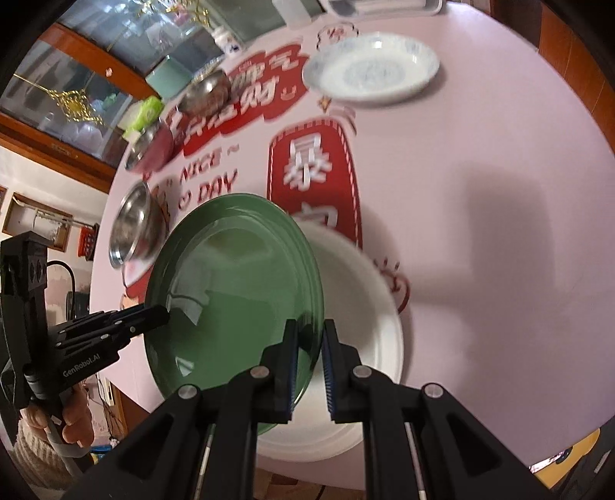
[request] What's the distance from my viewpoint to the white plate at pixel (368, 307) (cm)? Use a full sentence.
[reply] Relative to the camera, the white plate at pixel (368, 307) sits at a depth of 16.8 centimetres.
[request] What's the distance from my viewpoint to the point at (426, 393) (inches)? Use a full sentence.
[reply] From the viewpoint of this photo, the point at (426, 393) is 2.5 inches away.
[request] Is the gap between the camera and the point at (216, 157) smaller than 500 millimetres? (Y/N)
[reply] Y
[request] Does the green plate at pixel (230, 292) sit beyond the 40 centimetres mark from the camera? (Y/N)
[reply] N
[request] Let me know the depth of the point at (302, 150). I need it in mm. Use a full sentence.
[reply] The estimated depth of the point at (302, 150) from the camera is 241 millimetres.
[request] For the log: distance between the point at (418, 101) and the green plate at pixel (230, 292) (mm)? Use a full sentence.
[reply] The actual distance between the point at (418, 101) and the green plate at pixel (230, 292) is close to 276 millimetres.
